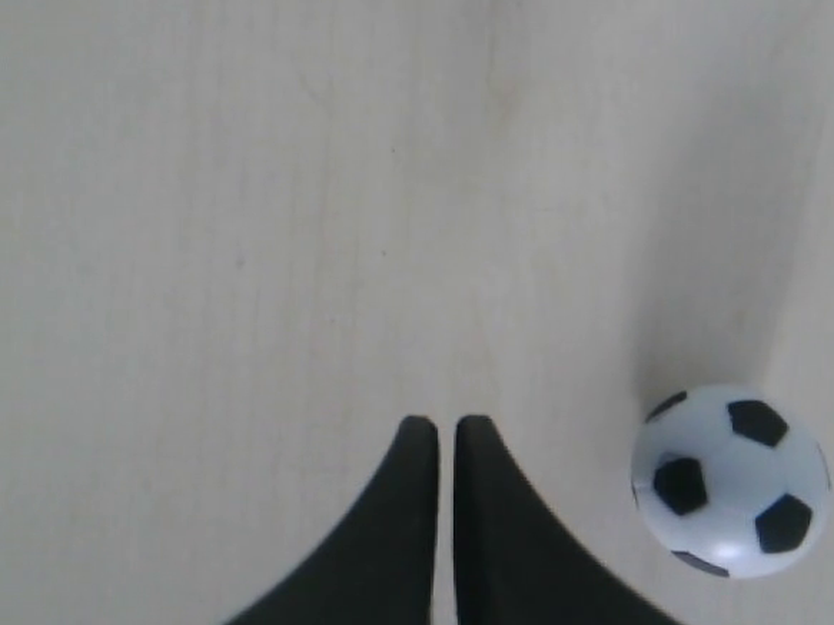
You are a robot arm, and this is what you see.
lateral correction for the soccer ball at pixel (731, 481): right
range to the soccer ball at pixel (731, 481) (cm): 12.0
